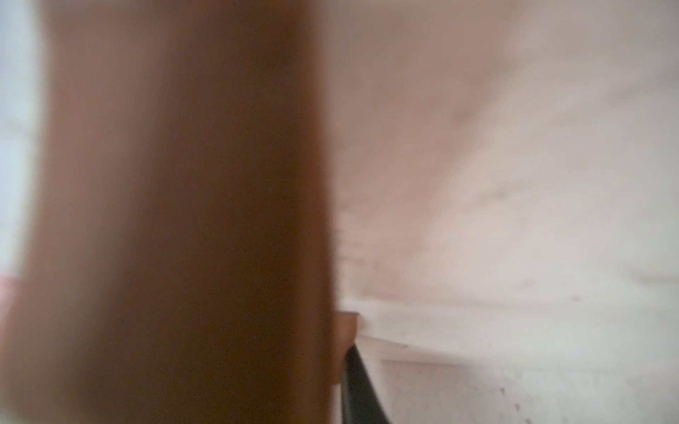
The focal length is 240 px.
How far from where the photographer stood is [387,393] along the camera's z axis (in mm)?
108

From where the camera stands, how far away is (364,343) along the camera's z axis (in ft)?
0.256

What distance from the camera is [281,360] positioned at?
75 millimetres

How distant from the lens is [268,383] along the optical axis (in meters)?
0.075

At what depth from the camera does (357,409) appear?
6.3 centimetres

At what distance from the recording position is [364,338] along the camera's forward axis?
78 mm

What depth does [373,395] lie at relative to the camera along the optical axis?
0.211 feet

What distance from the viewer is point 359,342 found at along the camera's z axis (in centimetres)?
7.8

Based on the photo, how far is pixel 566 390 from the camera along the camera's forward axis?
0.322ft
